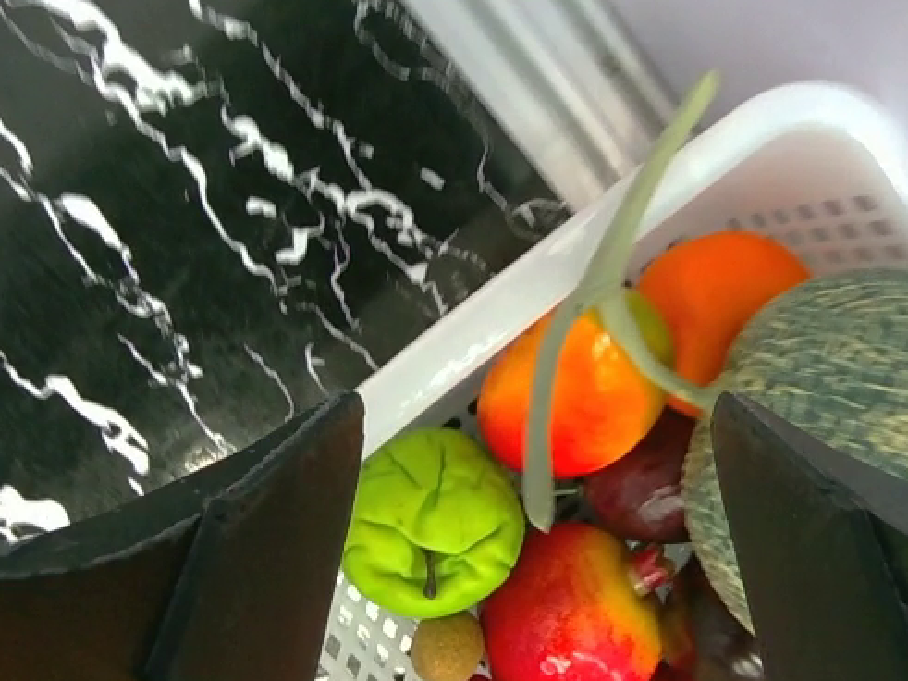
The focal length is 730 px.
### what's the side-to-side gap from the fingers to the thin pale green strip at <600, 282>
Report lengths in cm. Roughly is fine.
2 cm right, more or less.

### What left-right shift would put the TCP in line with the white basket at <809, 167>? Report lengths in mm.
About 89 mm right, I think.

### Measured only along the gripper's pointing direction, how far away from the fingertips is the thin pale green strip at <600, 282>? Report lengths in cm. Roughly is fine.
6 cm from the fingertips.

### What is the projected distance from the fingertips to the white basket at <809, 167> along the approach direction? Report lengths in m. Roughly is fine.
That'd be 0.11 m.

